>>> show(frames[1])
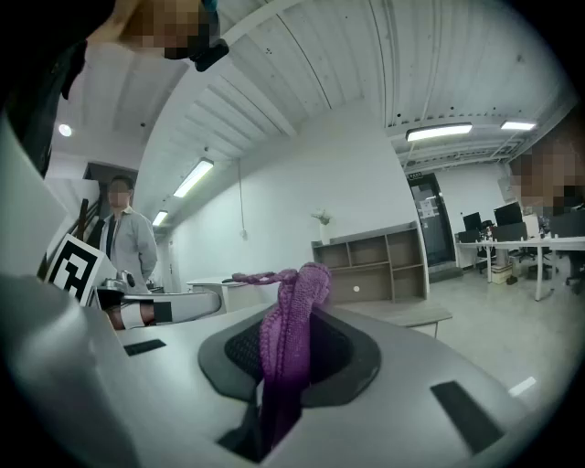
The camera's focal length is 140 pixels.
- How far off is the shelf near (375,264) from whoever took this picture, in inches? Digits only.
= 37.8
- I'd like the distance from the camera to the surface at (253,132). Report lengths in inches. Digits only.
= 63.6
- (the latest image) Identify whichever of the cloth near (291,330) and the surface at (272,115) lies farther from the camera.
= surface at (272,115)
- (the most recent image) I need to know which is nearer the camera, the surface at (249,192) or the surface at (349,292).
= surface at (349,292)
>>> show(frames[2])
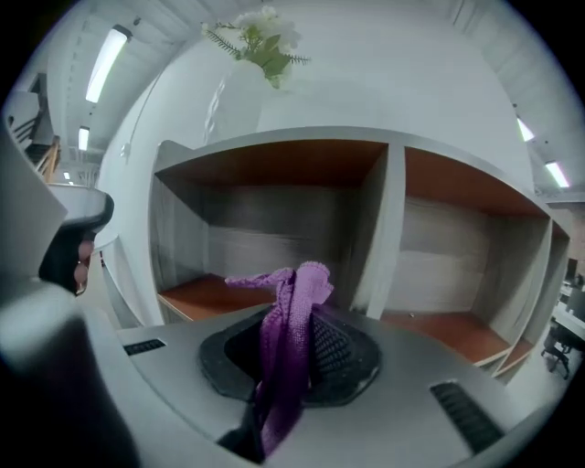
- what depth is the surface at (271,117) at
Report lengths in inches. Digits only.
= 9.0
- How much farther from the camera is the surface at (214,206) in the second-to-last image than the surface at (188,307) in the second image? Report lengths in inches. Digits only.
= 81.0
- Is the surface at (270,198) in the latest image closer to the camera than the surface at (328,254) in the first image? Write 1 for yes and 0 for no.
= 1
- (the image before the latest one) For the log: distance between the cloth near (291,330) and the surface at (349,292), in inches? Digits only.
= 49.9
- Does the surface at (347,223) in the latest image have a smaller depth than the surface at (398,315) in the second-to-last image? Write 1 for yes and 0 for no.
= 1
